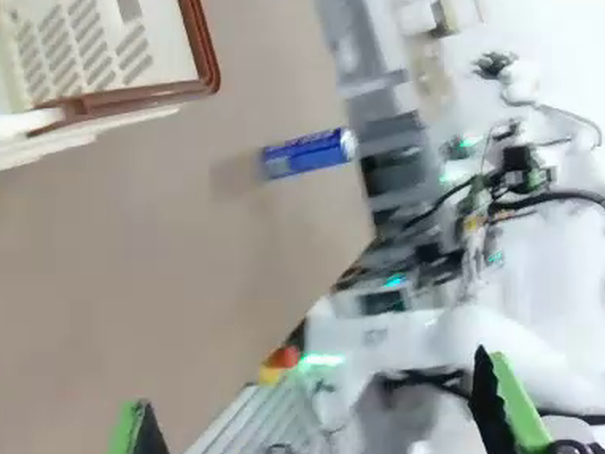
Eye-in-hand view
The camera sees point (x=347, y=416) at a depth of 117 cm.
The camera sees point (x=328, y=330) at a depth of 113 cm.
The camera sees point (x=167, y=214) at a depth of 63 cm.
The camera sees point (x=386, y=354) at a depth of 106 cm.
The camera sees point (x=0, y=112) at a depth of 39 cm.
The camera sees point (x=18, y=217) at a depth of 45 cm.
